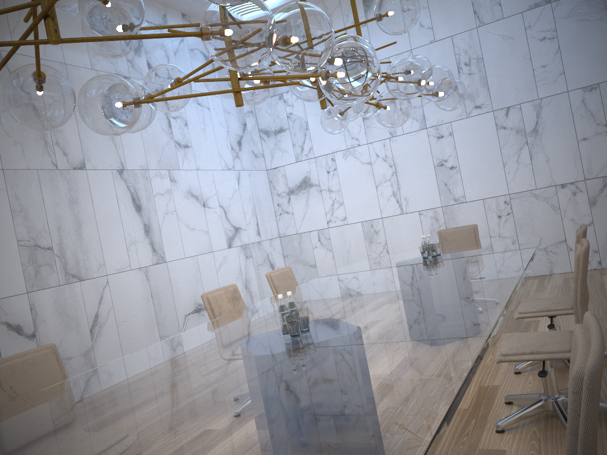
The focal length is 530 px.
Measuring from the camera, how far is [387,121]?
3.88 meters

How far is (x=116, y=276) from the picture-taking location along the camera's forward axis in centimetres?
622

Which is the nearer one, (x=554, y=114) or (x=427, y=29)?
(x=554, y=114)

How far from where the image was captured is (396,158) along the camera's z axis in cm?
849

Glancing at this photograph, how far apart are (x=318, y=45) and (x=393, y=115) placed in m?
1.86

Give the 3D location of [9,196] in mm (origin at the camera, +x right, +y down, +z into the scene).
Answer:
(-2921, -304, 5228)

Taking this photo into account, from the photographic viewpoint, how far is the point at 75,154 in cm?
600

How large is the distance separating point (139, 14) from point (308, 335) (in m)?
1.72

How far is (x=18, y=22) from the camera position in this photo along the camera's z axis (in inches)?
222

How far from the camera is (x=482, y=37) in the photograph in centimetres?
771

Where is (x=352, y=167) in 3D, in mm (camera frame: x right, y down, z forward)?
(823, -1002, 8843)

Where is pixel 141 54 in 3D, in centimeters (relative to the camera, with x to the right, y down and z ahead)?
(-223, -239, 723)

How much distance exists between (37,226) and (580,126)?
6.94m

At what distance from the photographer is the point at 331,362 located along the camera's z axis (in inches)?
81.7

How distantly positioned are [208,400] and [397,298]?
63.8 inches

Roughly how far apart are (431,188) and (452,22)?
2.51 m

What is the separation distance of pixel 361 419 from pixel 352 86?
1400mm

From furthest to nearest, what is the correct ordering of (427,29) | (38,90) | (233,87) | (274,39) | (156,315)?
(427,29) → (156,315) → (233,87) → (38,90) → (274,39)

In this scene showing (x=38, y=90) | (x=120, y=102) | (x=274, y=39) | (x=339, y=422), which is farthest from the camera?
(x=120, y=102)

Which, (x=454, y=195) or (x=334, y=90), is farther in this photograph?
(x=454, y=195)

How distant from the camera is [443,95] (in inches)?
160

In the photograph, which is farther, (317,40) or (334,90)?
(334,90)

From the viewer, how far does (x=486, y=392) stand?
3656mm
